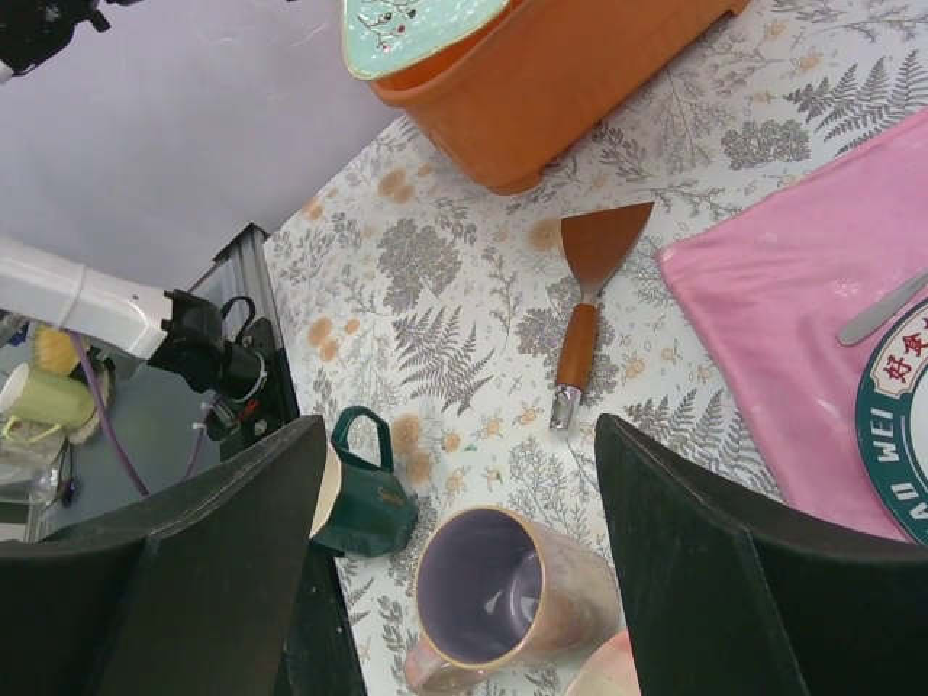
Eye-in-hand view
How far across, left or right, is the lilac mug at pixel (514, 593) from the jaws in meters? Looks like 0.034 meters to the right.
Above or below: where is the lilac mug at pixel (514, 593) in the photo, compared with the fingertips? The lilac mug at pixel (514, 593) appears below the fingertips in the photo.
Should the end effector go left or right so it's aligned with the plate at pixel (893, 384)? right
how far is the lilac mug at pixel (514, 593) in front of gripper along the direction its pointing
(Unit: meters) 0.040 meters or so.
